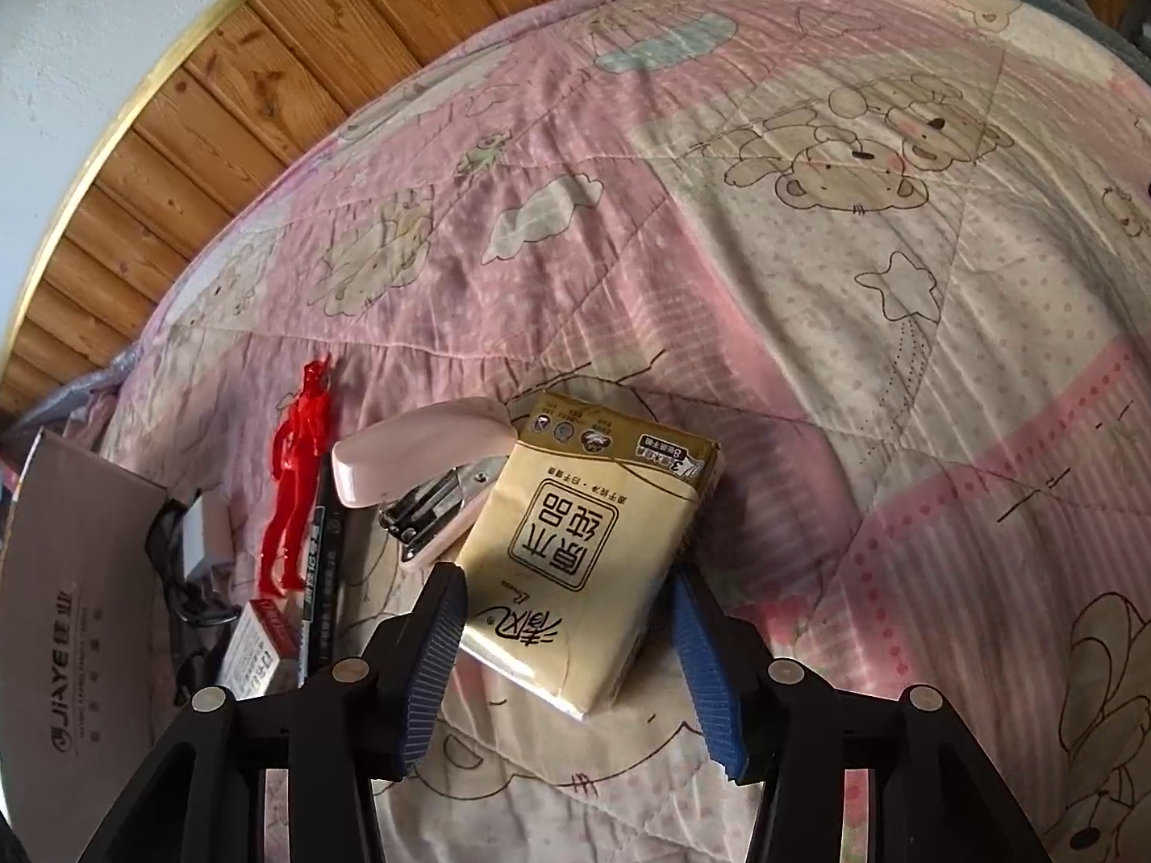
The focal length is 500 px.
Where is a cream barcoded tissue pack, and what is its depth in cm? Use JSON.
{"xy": [573, 544], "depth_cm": 11.8}
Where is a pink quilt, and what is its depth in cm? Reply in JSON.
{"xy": [819, 205], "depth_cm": 15.3}
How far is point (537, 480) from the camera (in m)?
0.128
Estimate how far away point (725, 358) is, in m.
0.147
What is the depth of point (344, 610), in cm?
17.2
